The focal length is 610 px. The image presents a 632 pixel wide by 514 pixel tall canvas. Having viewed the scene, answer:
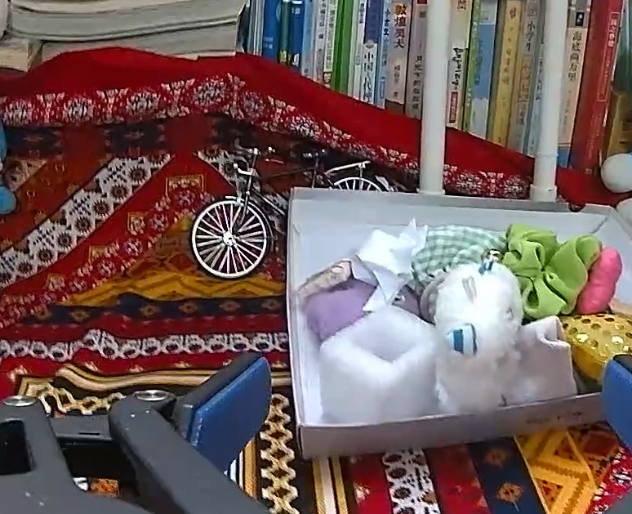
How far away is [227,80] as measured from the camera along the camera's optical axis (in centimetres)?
45.5

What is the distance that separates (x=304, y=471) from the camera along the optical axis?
0.331m

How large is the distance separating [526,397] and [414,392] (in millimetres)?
67

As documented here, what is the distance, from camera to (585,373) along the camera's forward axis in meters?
0.333

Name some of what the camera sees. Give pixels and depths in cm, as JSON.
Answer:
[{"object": "shallow grey box", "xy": [295, 320], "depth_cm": 37.0}, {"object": "white plush", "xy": [476, 314], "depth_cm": 30.8}, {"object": "small model bicycle", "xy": [233, 231], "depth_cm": 50.6}, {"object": "green scrunchie", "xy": [543, 272], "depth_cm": 37.9}, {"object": "red patterned cloth", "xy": [103, 288], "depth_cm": 48.7}]

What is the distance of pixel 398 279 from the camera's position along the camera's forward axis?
385 millimetres

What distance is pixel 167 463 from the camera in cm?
8.2

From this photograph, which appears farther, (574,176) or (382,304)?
(574,176)

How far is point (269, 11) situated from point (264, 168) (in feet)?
0.441

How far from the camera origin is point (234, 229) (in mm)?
506

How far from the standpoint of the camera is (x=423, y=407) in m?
0.325

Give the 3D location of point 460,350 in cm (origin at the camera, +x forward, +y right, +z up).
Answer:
(30.5, 7.3, -4.8)

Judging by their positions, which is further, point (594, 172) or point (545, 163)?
point (594, 172)

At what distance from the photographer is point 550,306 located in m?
0.359

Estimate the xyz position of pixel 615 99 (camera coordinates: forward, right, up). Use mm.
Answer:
(542, 295, 158)

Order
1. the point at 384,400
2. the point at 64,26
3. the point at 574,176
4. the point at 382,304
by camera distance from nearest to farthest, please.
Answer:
the point at 384,400 → the point at 382,304 → the point at 64,26 → the point at 574,176

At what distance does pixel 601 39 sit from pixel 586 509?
1.433ft

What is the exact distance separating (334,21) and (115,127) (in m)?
0.203
